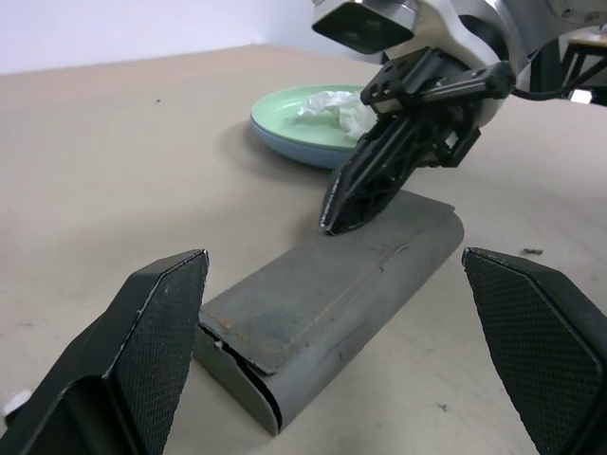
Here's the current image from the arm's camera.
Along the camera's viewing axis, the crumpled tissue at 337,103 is 0.372 meters out.
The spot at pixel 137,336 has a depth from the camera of 0.064 meters.
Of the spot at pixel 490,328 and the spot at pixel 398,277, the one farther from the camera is the spot at pixel 398,277.
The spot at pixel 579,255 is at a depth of 0.238 meters.
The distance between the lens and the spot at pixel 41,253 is 0.216 meters.
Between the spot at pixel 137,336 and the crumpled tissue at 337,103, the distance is 0.345 meters.
